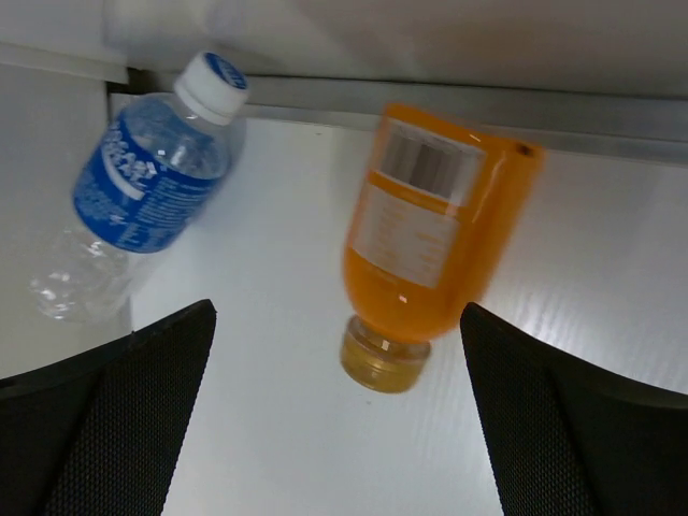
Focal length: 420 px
[request] Identify whether the orange bottle at (430, 226) is left or right of the gripper in the image. Reply in plain English.
[reply] In the photo, the orange bottle at (430, 226) is found to the right of the gripper.
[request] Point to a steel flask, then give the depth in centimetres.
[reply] I can't tell, because I don't see any steel flask.
